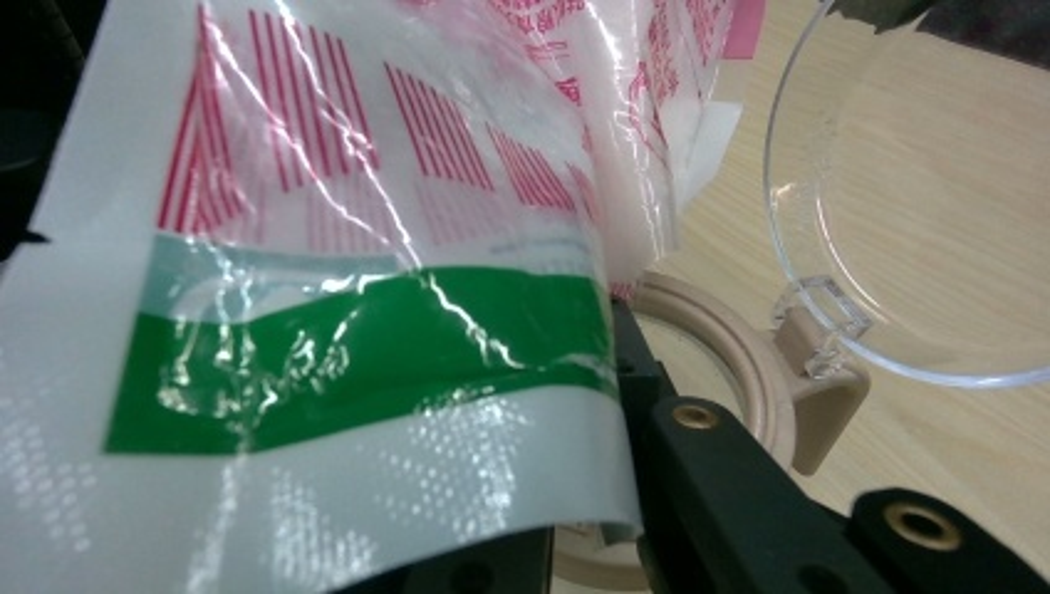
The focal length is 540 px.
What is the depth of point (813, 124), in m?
0.122
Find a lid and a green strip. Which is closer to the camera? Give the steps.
Lid: pixel (910, 137), depth: about 34.8 cm
Green strip: pixel (442, 337), depth: about 6.3 cm
Comparison: 6.3 < 34.8
Closer: green strip
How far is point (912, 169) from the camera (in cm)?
32.4
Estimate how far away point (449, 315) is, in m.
0.064
